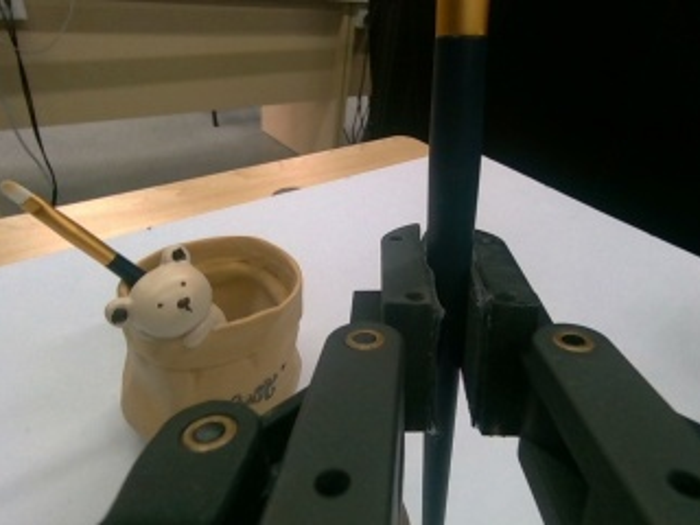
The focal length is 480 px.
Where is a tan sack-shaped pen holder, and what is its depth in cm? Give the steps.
Position in the image: (232, 362)
Edge pixels: (128, 349), (301, 310)
Apparent size = √((301 − 128)² + (349 − 310)²) = 177 px
Real size ≈ 7.1 cm
Distance from the camera = focal length × real size / apparent size = 480 × 7.1 / 177 = 19.3 cm
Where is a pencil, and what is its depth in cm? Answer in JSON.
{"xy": [64, 226], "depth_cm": 17.7}
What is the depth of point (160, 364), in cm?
18.5
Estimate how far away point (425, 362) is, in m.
0.08
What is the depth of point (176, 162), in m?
1.95
